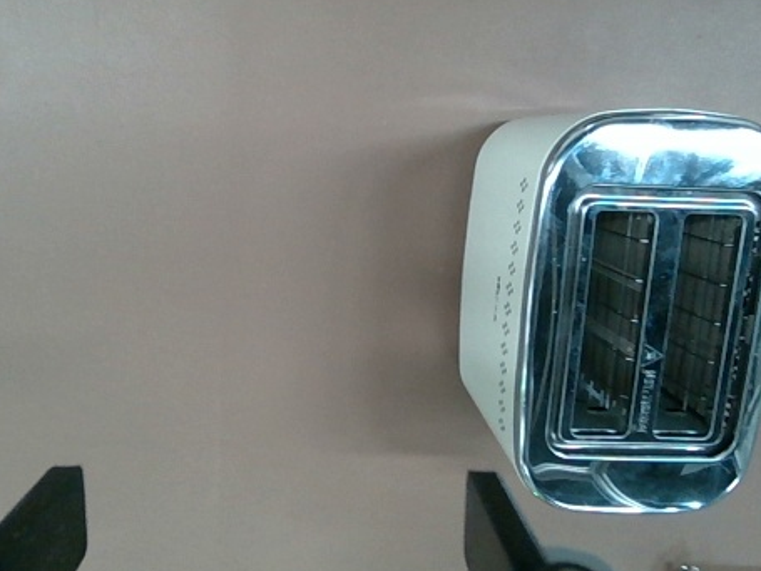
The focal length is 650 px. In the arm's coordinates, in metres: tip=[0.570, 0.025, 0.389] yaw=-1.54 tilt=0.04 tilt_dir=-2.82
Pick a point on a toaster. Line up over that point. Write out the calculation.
Toaster: pixel (629, 236)
Spot straight below the gripper: (301, 250)
Error right in the picture ≈ 0.196 m
Error up in the picture ≈ 0.031 m
Picture right, in the arm's axes = (cos(yaw), sin(yaw)) = (cos(-1.54), sin(-1.54)) = (0.031, -1.000)
Picture up, in the arm's axes = (-sin(yaw), cos(yaw)) = (1.000, 0.031)
Move = error right × picture right + error up × picture up = 0.196 × (0.031, -1.000) + 0.031 × (1.000, 0.031) = (0.037, -0.195) m
Target = tip + move = (0.570, 0.025) + (0.037, -0.195) = (0.607, -0.170) m
Distance to move = √(0.037² + (-0.195)²) = 0.198 m
Lined up before moving (within 0.02 m)? 0.198 ≥ 0.02, so no
